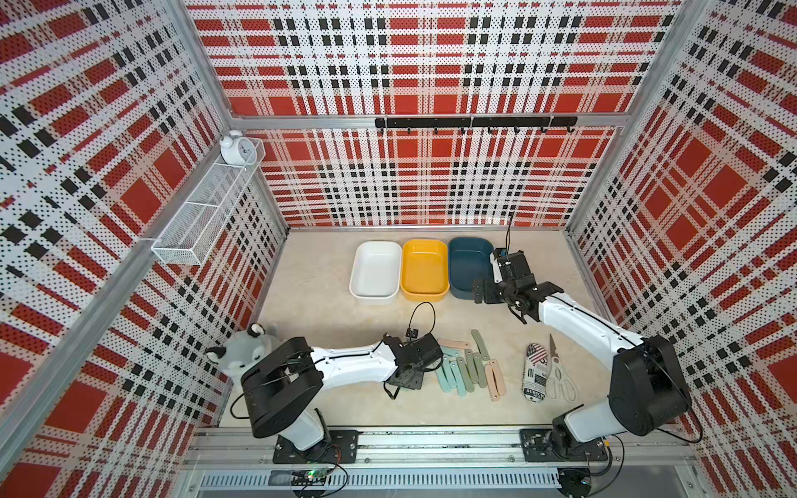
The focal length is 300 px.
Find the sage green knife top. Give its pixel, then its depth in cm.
(475, 333), 95.3 cm
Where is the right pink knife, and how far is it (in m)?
(496, 384), 0.840 m
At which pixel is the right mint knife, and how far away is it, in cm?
(462, 391), 83.5 cm
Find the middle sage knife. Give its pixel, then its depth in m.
(470, 363), 0.881 m
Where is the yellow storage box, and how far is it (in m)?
(424, 275), 1.085 m
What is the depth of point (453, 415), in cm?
79.8
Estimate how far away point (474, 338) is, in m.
0.957
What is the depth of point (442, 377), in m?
0.855
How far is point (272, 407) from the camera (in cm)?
44.0
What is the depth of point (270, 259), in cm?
118.9
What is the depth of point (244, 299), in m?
1.008
